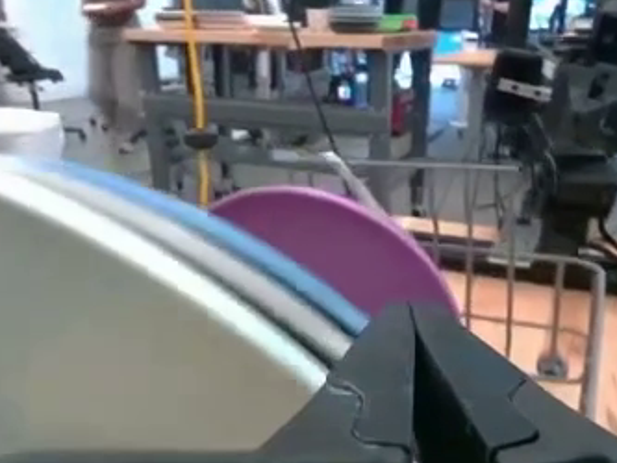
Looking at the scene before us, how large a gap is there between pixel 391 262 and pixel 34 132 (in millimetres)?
2905

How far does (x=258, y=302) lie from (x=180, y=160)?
3074 millimetres

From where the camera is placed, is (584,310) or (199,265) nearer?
(199,265)

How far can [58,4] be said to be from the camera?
5.69 m

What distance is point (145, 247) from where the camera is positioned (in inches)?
5.50

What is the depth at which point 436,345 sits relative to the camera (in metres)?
0.09

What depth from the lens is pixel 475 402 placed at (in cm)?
7.0

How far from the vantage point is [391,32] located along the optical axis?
7.705 ft

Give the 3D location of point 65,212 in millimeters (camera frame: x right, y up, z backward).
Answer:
(-55, 4, -142)

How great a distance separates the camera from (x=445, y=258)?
744mm

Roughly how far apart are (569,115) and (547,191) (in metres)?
0.21

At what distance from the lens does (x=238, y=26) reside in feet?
8.58

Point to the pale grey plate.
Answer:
(6, 317)

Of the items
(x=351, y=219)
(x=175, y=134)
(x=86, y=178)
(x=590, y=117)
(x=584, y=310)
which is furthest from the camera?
(x=175, y=134)

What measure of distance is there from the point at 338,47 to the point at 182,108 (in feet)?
2.91

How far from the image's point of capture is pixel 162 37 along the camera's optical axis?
2.57 metres

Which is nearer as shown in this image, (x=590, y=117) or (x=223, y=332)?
(x=223, y=332)

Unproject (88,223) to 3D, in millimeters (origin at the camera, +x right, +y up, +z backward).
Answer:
(-50, 2, -141)
